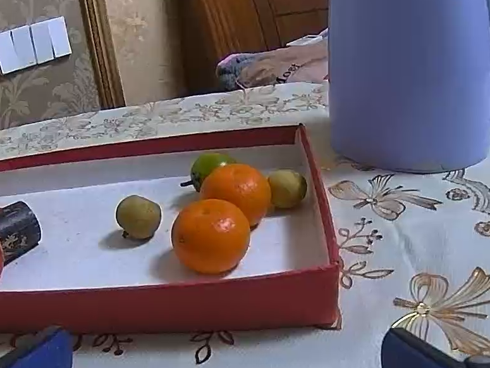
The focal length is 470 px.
What's the tan longan at <138, 215>'s width? -> 1.2 inches.
Where in the image do you see the shallow red tray, and how far from the camera (in inches)? -> <88, 306>, 8.6 inches
